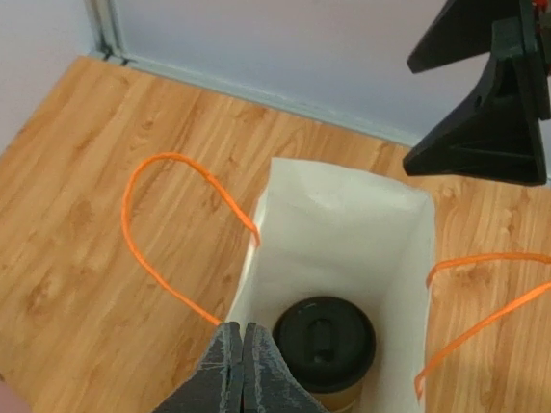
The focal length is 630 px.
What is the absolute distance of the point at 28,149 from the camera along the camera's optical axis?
78.8 cm

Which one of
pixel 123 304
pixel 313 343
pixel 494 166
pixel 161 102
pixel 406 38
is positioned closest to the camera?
pixel 494 166

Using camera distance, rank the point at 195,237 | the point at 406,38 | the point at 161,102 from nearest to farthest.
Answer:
the point at 195,237
the point at 406,38
the point at 161,102

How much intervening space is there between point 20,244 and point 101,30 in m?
0.365

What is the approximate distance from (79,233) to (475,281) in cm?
45.4

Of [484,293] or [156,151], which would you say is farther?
[156,151]

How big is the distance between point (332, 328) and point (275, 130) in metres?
0.366

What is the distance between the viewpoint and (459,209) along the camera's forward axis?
76.2 cm

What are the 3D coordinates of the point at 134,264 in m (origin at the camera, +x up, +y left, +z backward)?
(-0.066, 0.160, -0.696)

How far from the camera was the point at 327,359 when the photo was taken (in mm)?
508

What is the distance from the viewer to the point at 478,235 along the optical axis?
740 mm

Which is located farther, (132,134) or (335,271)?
(132,134)

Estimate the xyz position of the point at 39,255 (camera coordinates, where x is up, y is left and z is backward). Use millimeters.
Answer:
(-56, 270, -697)

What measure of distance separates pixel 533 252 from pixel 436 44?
15.66 inches

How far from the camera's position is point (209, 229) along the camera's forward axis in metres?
0.730

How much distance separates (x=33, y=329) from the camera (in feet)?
2.110

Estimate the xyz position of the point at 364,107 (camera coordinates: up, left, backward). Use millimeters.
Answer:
(136, -122, -895)

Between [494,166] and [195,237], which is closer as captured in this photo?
[494,166]

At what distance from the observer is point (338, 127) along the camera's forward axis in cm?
83.4

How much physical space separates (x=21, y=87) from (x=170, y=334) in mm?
382

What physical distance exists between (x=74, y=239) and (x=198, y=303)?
0.169 metres

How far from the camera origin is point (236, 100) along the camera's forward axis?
2.804ft

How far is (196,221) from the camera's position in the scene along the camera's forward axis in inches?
28.92
